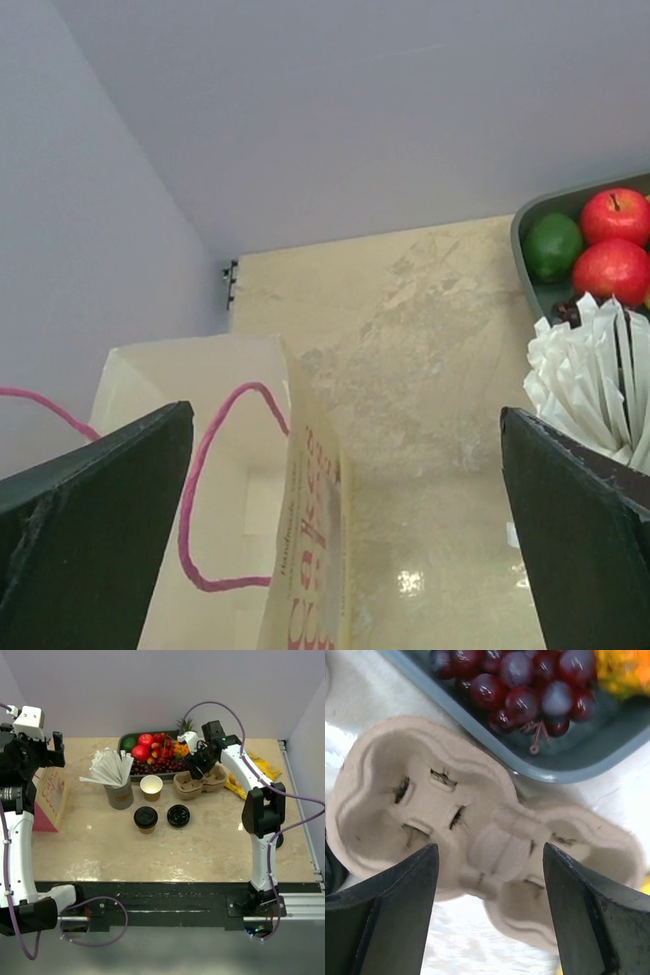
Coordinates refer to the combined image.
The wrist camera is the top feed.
Tool tip moves 70 mm along its heading. Still short of the bag at pixel (317, 542) afterwards?
no

